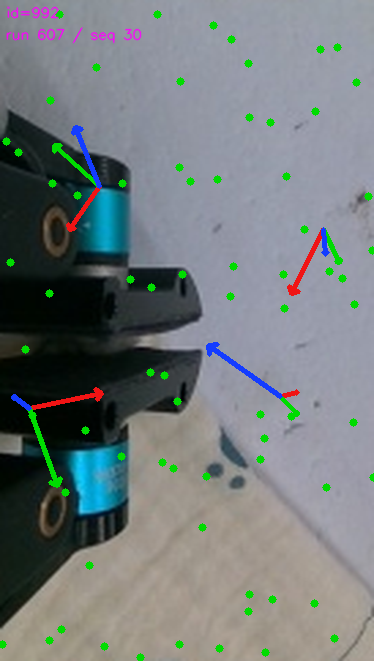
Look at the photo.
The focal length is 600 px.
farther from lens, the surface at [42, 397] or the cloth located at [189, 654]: The cloth located at [189, 654]
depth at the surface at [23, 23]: 96 millimetres
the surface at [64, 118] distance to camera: 104 millimetres
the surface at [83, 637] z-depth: 108 millimetres
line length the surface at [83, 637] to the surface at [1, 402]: 56 millimetres
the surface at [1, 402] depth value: 76 millimetres
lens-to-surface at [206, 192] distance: 122 millimetres
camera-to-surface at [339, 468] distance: 161 millimetres
